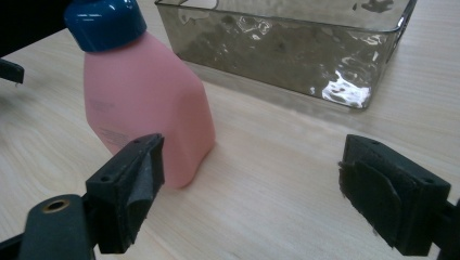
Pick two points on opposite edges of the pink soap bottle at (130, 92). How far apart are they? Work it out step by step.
Physical span ≈ 7.1 cm
Opposite edges: (90, 125), (175, 56)
Span in pixels = sqrt((175 - 90)^2 + (125 - 56)^2) = 109 px
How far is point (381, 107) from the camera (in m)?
0.22
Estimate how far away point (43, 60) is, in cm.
40.8
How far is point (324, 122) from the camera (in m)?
0.22
